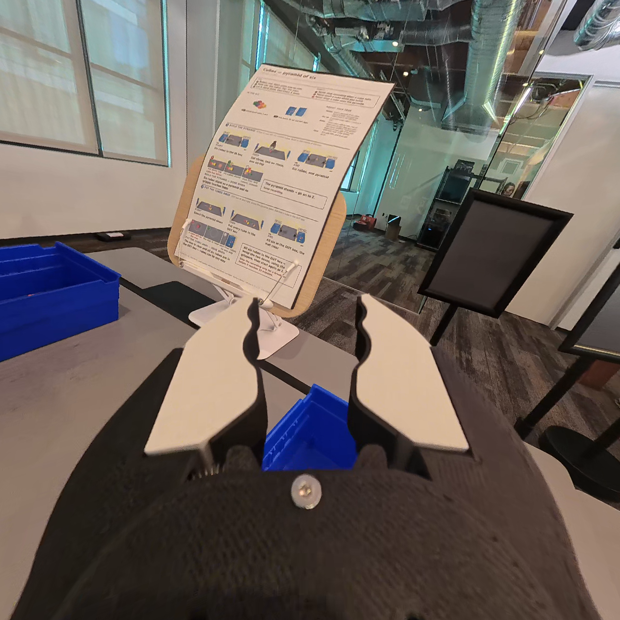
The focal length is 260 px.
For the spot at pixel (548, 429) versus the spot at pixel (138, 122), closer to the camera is the spot at pixel (548, 429).
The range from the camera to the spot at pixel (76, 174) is 2.380 meters.
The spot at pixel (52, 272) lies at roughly 0.563 meters from the camera.
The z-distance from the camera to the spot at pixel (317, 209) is 0.427 meters.
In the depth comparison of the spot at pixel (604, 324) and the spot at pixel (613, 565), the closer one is the spot at pixel (613, 565).
